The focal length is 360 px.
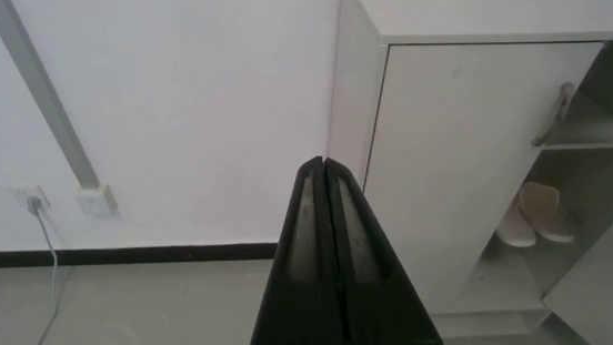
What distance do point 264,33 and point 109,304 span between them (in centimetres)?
91.7

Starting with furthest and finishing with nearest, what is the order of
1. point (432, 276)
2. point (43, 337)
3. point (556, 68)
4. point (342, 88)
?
point (43, 337) > point (432, 276) > point (342, 88) > point (556, 68)

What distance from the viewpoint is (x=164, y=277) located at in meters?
1.135

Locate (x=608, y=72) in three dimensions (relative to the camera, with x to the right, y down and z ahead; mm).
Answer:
(641, -212, 800)

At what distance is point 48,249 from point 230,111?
0.784 metres

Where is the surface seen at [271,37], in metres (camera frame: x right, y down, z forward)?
(-0.073, -0.275, 0.745)

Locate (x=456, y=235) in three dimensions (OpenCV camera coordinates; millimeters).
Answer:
(293, 124, 718)

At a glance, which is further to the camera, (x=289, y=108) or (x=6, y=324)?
(x=6, y=324)

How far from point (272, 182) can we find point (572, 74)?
689mm

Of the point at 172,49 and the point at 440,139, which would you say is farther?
the point at 172,49

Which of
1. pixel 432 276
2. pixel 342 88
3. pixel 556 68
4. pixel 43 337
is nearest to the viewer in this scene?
pixel 556 68

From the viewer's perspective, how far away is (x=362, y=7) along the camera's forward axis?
0.522 meters

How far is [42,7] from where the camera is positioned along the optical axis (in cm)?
67.3

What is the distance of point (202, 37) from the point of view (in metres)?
0.734

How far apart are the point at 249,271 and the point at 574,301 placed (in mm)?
884

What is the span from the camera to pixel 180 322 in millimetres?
1042

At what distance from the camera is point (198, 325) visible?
104.0 centimetres

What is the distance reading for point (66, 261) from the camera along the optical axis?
1133 mm

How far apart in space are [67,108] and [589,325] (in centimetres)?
132.2

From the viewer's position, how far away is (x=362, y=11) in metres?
0.531

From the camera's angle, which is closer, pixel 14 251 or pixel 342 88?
pixel 342 88

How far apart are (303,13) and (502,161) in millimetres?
453

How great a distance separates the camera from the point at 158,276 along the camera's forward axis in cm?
113.7
